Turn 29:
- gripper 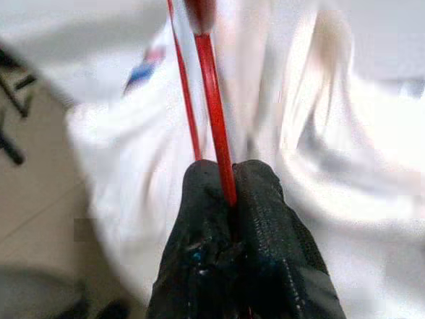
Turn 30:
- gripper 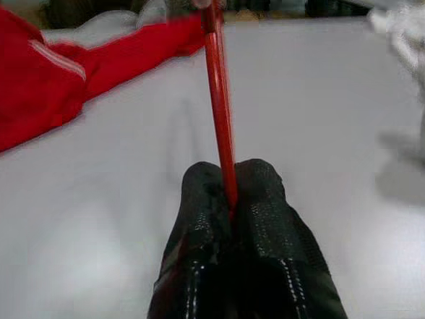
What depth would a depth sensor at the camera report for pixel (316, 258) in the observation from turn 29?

0.062 metres

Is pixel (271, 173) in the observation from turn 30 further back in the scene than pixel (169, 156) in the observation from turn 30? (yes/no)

no

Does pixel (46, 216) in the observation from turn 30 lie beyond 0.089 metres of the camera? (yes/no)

yes

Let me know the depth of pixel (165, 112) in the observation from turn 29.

0.248 metres

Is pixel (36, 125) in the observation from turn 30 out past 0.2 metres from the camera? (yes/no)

yes

